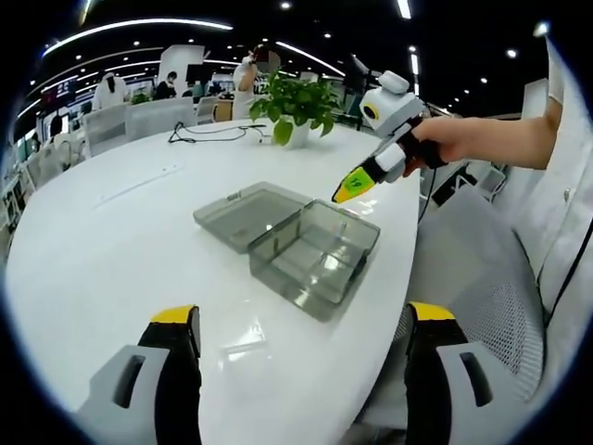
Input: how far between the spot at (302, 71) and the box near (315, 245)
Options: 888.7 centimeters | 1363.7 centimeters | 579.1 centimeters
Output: 579.1 centimeters
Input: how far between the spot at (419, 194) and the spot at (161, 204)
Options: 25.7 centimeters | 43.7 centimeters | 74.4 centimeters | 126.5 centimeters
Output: 74.4 centimeters
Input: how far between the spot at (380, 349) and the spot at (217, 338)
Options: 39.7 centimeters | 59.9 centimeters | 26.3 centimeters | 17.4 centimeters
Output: 17.4 centimeters
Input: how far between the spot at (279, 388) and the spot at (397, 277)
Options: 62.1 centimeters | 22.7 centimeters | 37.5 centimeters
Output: 22.7 centimeters
